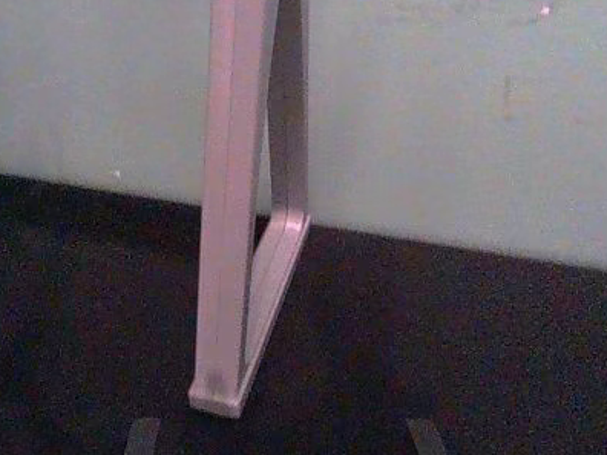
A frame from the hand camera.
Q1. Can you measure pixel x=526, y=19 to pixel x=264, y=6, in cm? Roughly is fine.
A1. 18 cm

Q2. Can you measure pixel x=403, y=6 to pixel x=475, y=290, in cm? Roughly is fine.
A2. 17 cm

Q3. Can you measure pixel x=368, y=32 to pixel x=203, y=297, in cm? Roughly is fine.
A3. 19 cm

